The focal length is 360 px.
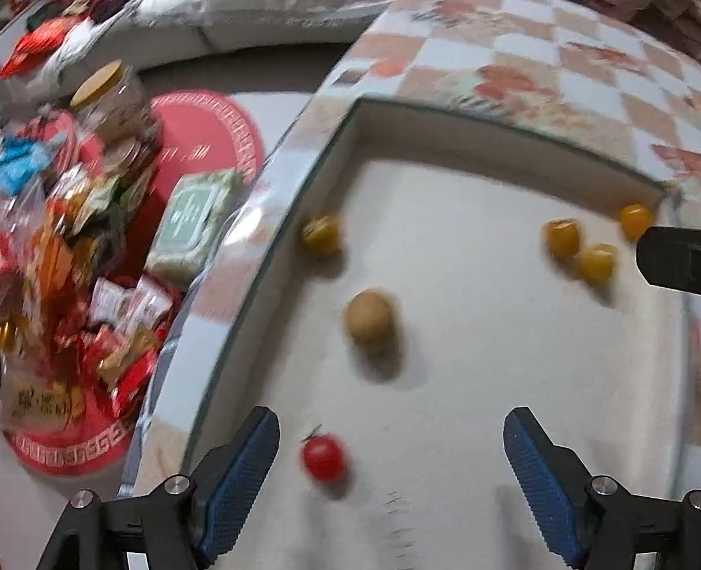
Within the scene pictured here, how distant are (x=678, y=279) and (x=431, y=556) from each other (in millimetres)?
146

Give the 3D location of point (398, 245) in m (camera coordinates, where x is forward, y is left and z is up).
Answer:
(0.193, -0.025, 0.021)

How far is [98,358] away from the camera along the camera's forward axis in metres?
0.358

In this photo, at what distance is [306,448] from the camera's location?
138 mm

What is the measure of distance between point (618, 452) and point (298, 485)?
15.9cm

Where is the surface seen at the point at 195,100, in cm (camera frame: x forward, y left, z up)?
(63.3, 32.8, 38.5)

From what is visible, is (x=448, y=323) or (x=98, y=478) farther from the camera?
(x=98, y=478)

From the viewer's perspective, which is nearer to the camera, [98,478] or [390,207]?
[390,207]

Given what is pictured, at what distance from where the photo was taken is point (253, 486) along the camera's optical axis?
89 millimetres

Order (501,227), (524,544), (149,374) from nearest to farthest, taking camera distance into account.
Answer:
(524,544)
(501,227)
(149,374)

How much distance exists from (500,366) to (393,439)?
6.1cm

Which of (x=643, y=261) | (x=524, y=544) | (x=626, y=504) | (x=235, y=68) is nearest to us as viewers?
(x=626, y=504)

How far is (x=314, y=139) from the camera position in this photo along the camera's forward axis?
9.56 inches

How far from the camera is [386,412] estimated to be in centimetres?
15.5

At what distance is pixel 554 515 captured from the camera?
0.062 m

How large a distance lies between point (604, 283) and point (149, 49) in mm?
1734

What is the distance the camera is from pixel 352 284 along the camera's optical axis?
18.6 cm

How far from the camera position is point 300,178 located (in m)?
0.228

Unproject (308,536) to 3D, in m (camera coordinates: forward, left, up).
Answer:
(0.134, 0.022, -0.112)

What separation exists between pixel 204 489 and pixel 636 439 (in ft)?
0.630

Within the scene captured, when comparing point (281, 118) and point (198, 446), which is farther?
point (281, 118)

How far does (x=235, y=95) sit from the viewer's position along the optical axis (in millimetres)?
1173

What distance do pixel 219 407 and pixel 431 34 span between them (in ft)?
1.218
